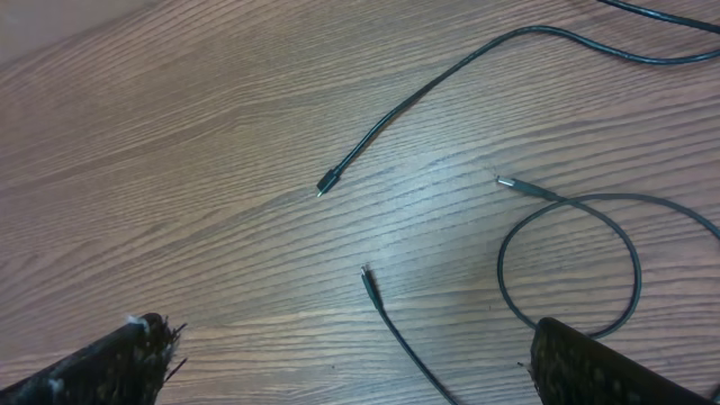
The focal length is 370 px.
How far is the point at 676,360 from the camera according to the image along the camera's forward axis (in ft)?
0.927

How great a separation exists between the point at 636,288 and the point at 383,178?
22.7cm

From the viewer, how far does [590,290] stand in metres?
0.299

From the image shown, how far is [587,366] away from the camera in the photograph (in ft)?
0.237

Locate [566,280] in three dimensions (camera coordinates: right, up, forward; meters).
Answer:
(0.175, -0.067, 0.304)

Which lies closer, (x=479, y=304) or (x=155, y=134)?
(x=479, y=304)

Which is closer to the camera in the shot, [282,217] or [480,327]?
[480,327]

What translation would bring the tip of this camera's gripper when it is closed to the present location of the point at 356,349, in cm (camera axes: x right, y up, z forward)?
(-0.1, -10.5, 24.9)

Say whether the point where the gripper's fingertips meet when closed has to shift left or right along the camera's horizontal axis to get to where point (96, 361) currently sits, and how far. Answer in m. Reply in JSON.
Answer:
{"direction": "left", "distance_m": 0.048}

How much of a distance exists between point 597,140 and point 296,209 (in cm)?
27.6

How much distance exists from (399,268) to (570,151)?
0.586ft

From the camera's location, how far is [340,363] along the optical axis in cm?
34.7

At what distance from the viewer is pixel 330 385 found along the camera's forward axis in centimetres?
34.8

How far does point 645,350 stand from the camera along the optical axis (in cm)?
28.8

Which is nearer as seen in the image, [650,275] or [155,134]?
[650,275]

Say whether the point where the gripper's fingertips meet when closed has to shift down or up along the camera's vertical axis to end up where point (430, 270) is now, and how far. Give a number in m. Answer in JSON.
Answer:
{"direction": "down", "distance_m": 0.028}

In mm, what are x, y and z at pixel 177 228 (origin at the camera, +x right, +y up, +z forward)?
(-197, -31, 399)

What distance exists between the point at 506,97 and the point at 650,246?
6.62 inches

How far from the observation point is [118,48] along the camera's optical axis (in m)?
0.432

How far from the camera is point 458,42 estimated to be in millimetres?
337

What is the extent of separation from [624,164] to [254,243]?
342 millimetres

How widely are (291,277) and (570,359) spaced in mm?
309

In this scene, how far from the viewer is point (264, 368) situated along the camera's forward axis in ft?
1.199

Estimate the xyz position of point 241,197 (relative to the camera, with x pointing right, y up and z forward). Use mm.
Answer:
(-121, 4, 382)

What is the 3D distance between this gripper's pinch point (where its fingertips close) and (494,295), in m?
0.257
